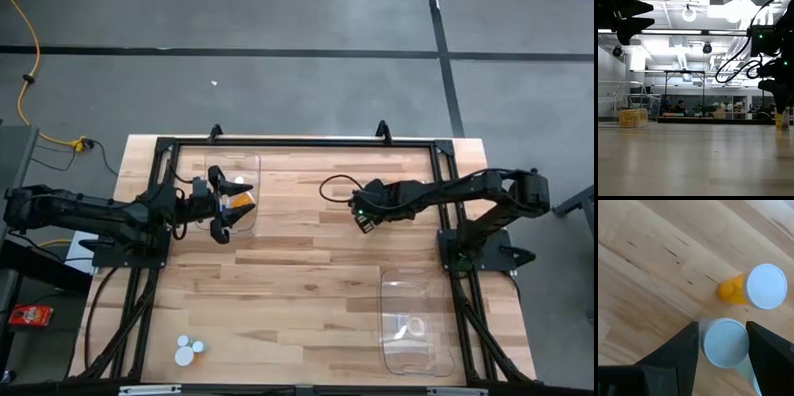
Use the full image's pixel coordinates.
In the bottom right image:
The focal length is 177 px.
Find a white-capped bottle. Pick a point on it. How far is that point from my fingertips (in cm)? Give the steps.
Where the fingertips would meet: pixel (725, 327), depth ≈ 10.9 cm
White-capped bottle: pixel (725, 342), depth ≈ 9.2 cm
Forward = object depth - fingertip depth = 9.2 - 10.9 = -1.7 cm
Right of the fingertips ≈ -0.2 cm
Down from the fingertips ≈ 0.5 cm
Distance = sqrt(forward^2 + right^2 + down^2) = sqrt((-1.7)^2 + (-0.2)^2 + 0.5^2) = 1.8 cm
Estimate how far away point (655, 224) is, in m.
0.14
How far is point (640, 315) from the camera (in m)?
0.14
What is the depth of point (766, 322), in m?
0.17
